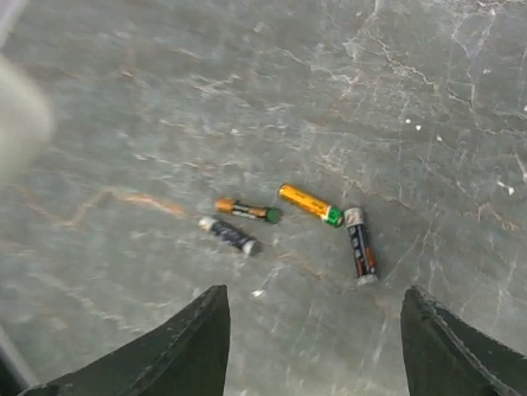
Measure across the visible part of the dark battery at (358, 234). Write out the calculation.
Real size ≈ 4.1 cm
Edge pixels: (353, 208), (368, 282)
Size in the image = √((368 − 353)² + (282 − 208)²) = 76 px
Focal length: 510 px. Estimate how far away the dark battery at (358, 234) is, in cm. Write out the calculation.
Distance from the camera = focal length × real size ÷ size in the image = 510 × 4.1 ÷ 76 = 27.5 cm
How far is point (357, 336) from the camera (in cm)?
27.4
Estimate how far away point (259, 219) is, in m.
0.311
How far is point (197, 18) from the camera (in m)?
0.363
